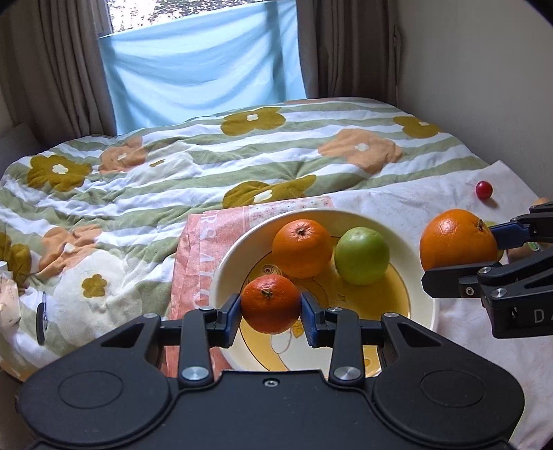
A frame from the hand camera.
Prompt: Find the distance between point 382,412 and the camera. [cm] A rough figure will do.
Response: The camera is 4 centimeters from point 382,412.

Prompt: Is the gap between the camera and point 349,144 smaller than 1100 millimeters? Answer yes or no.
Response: yes

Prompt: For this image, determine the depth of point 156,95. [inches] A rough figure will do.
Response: About 47 inches.

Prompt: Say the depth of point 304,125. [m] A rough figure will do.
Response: 0.91 meters, roughly.

